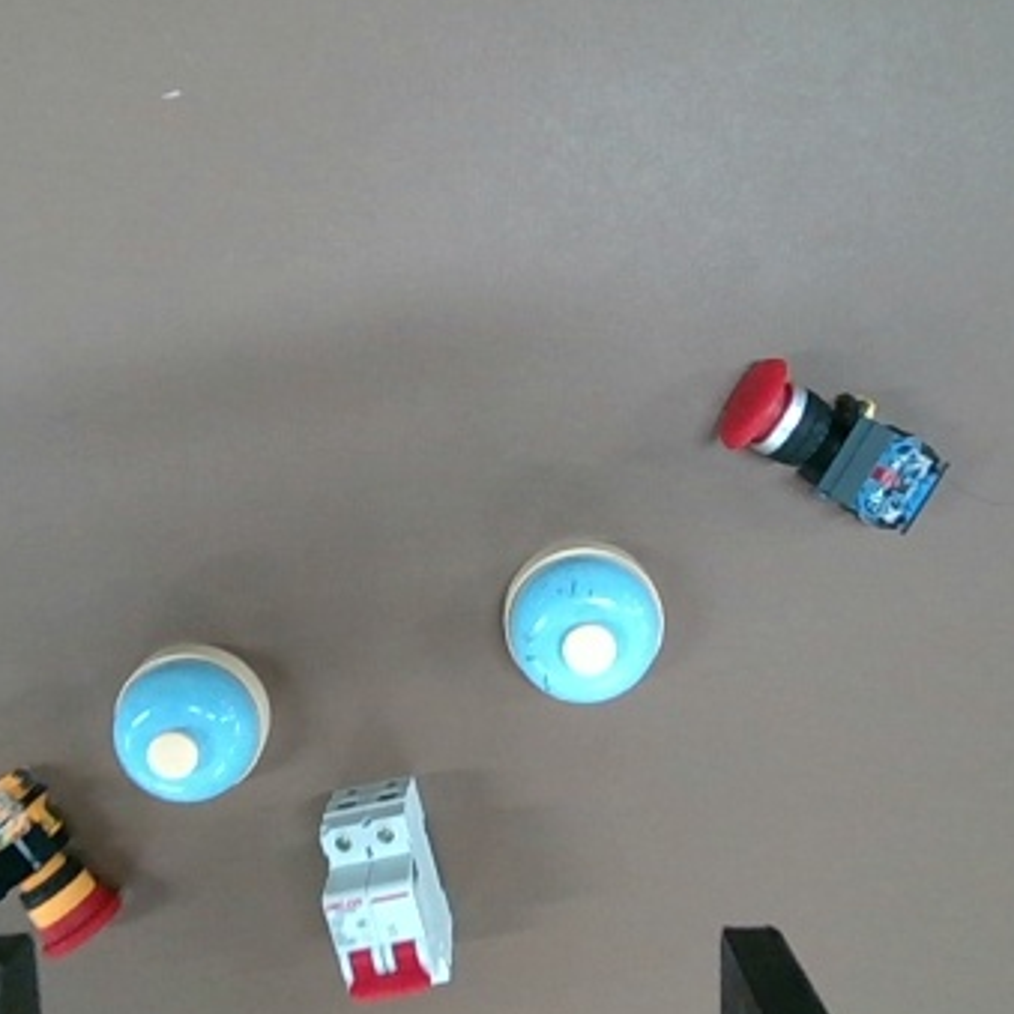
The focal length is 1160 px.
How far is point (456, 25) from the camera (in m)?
0.428
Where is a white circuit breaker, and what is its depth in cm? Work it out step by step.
Location: (384, 907)
Edge pixels: (356, 789), (407, 992)
Apparent span = sqrt((407 - 356)^2 + (992 - 789)^2) = 209 px
Real span: about 8.3 cm
Depth = focal length * real span / apparent span = 1160 * 8.3 / 209 = 46.1 cm
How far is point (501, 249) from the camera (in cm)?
44.7
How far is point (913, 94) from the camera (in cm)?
42.7
